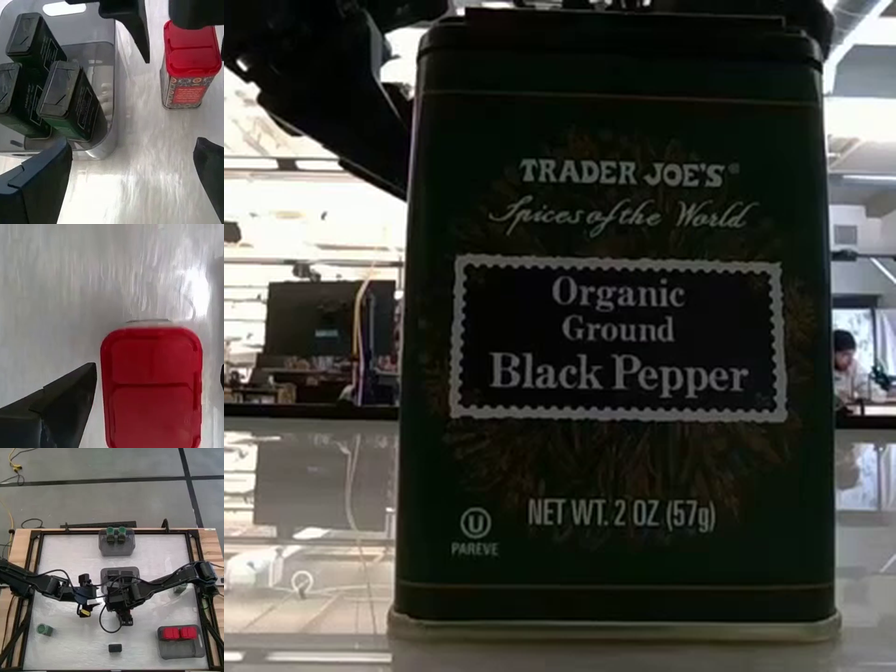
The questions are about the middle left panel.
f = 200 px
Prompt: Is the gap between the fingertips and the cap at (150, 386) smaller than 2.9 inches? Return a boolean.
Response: True

